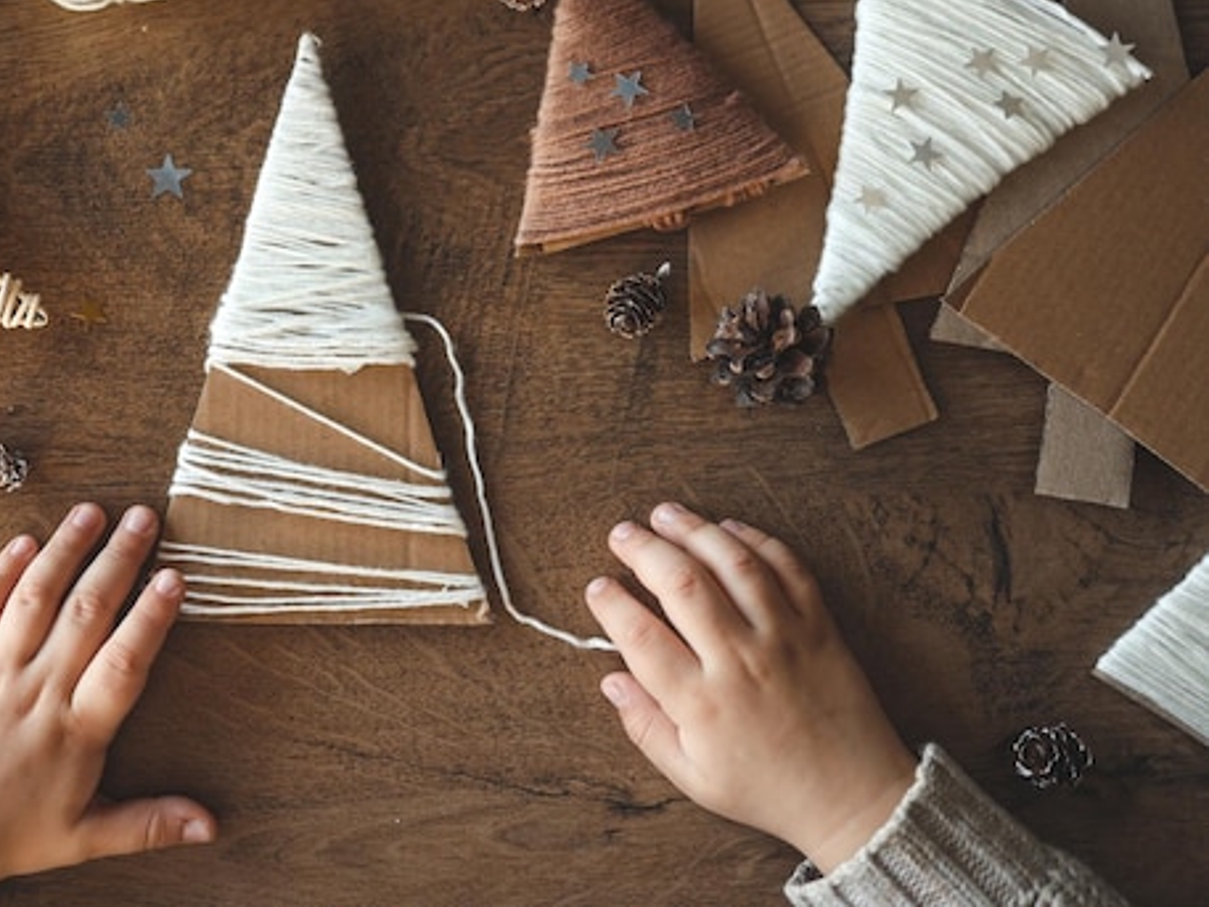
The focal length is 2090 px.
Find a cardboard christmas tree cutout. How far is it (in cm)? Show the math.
Position in the image: (313, 416)
Edge pixels: (302, 35), (329, 622)
Span in pixels = √((329 - 302)² + (622 - 35)²) = 588 px
Physical span ≈ 18.5 cm
Depth = focal length · physical span / span in pixels = 2090 · 18.5 / 588 = 65.8 cm
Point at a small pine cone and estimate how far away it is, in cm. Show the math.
Position in the image: (768, 350)
Edge pixels: (707, 347), (826, 353)
Span in pixels = √((826 - 707)² + (353 - 347)²) = 119 px
Physical span ≈ 3.6 cm
Depth = focal length · physical span / span in pixels = 2090 · 3.6 / 119 = 63.2 cm
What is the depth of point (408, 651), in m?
0.661
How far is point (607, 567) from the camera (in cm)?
66.1
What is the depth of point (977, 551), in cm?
65.4
